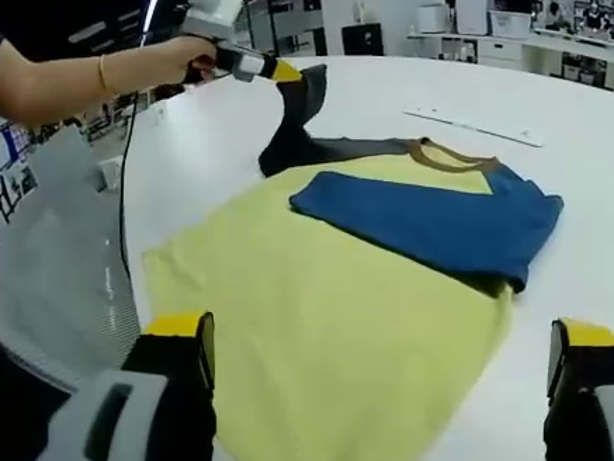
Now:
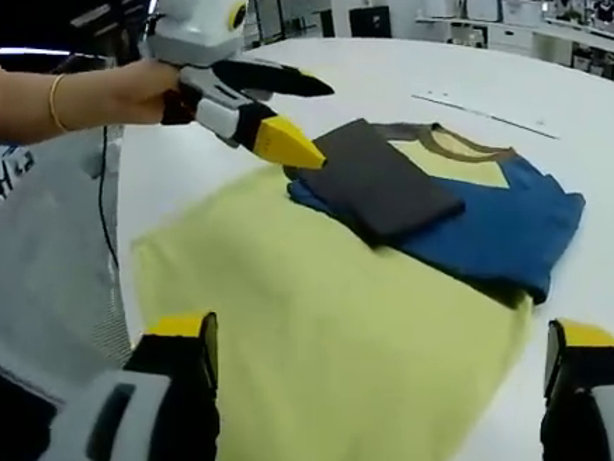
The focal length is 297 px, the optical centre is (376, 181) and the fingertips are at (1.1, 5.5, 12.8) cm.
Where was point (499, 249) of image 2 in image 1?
[482, 247]
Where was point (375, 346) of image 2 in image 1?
[371, 335]
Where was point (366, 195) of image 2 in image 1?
[361, 204]
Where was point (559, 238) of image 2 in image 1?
[538, 236]
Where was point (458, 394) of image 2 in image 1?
[447, 377]
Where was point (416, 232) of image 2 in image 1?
[407, 235]
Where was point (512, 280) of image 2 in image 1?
[493, 273]
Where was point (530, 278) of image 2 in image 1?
[510, 271]
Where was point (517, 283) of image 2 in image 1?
[498, 275]
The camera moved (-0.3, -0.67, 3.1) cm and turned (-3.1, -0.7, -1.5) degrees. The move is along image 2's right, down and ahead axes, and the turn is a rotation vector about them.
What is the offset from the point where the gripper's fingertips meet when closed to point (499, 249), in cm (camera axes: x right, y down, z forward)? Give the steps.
In image 1: (482, 247)
Lens distortion: too large to triangulate
Depth by eye ~ 22.9 cm
Right of the camera ~ 10.3 cm
Down from the camera ~ 5.7 cm
Offset = (right, down, depth) - fingertips = (10.3, 5.7, 22.9) - (1.1, 5.5, 12.8) = (9.2, 0.2, 10.1) cm
Between the fingers? no
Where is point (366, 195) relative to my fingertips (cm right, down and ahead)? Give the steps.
In image 1: (361, 204)
Lens distortion: small
With the camera's turn undone = (361, 204) rotated by (3.1, 0.7, 1.5) degrees = (364, 188)
Parallax in y = 188 - 195 = -7 px, too small to triangulate
Depth by eye ~ 31.0 cm
Right of the camera = (x - centre x) * depth / focal length = (366 - 376) * 31.0 / 297 = -1.0 cm
Down from the camera = (y - centre y) * depth / focal length = (195 - 181) * 31.0 / 297 = 1.5 cm
Offset = (right, down, depth) - fingertips = (-1.0, 1.5, 31.0) - (1.1, 5.5, 12.8) = (-2.1, -4.0, 18.2) cm
Between the fingers? no
